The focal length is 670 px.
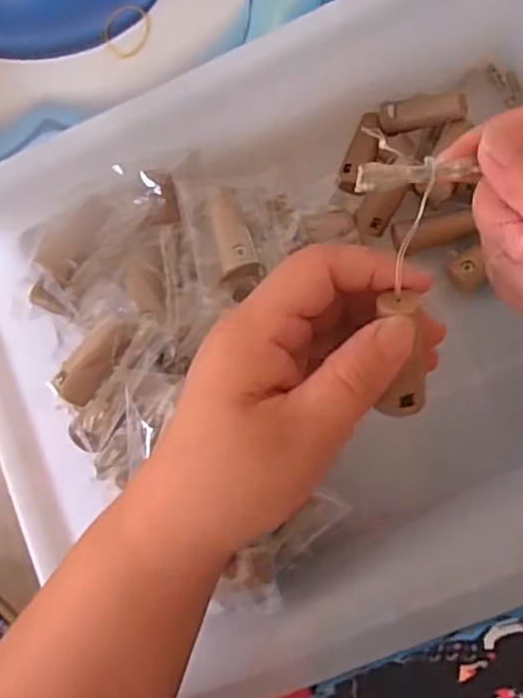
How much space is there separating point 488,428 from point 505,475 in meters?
0.029

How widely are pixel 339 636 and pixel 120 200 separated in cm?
25.0

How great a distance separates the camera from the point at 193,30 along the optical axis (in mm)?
383

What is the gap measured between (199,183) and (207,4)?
0.111 meters

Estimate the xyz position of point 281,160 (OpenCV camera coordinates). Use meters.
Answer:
(0.013, -0.121, 0.410)

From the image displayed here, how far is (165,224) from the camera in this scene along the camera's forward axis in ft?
1.196

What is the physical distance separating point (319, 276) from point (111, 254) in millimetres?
163

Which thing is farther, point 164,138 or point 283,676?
point 164,138

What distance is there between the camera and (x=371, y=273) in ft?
0.792

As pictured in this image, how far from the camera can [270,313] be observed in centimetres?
23.2

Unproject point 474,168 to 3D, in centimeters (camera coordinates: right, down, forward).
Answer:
(7.4, -6.4, 22.7)

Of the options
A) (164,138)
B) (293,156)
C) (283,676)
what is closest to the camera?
(283,676)

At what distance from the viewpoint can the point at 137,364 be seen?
13.27 inches

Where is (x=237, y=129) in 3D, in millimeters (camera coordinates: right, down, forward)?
(-14, -128, 373)

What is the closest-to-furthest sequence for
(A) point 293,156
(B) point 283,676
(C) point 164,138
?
(B) point 283,676, (C) point 164,138, (A) point 293,156

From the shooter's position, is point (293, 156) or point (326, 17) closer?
point (326, 17)

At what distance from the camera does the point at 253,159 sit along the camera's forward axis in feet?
1.299

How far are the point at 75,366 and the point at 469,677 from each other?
0.710 feet

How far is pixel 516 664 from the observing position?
0.804 feet

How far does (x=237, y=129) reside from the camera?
1.222ft

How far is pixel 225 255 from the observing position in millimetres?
355

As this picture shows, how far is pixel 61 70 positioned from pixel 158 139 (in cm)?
9.0
